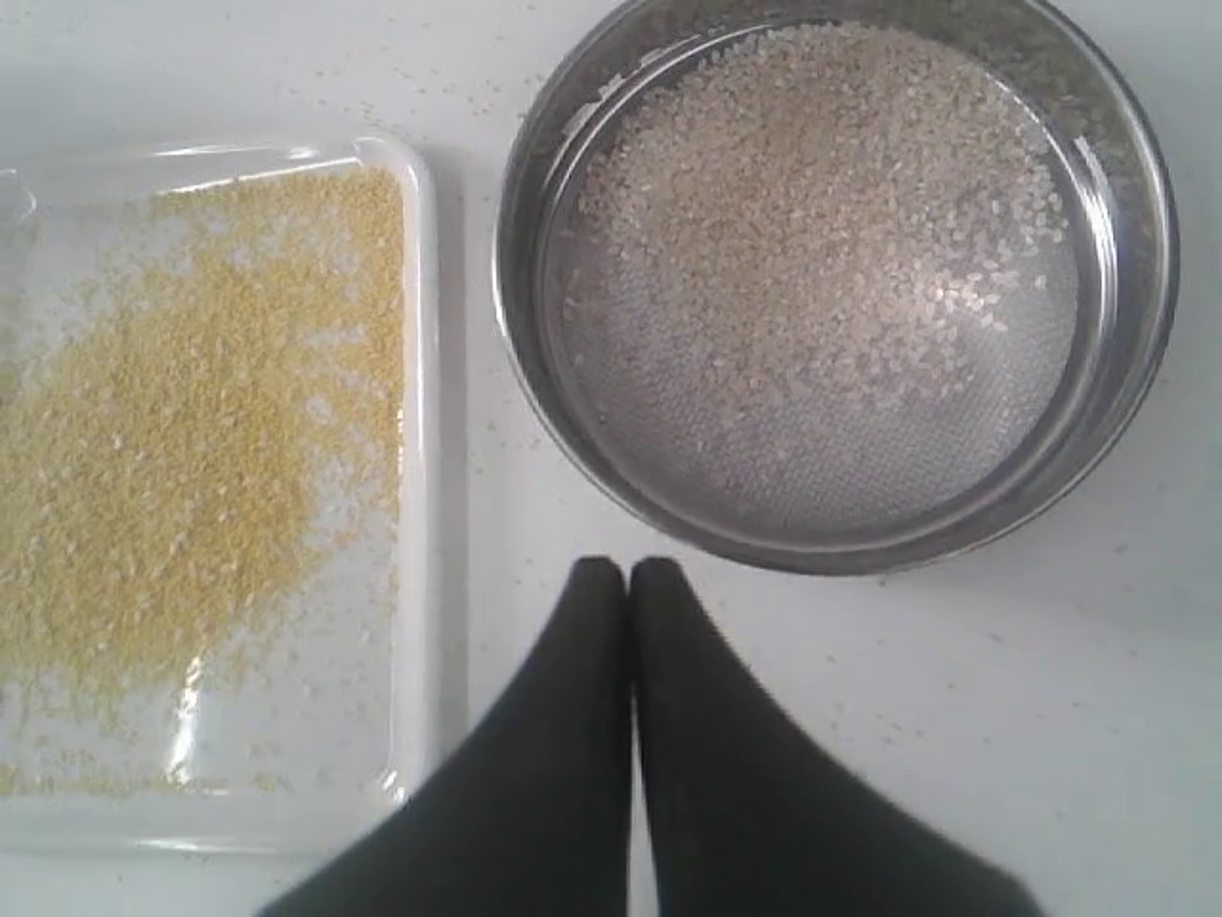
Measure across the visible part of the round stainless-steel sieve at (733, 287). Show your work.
Actual size ≈ 20.3 cm
Edges: (495, 287), (1175, 287)
Apparent size = 1175 - 495 = 680 px
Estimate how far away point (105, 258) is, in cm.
35.9
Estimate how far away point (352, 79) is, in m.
0.366
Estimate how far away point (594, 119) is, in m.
0.339
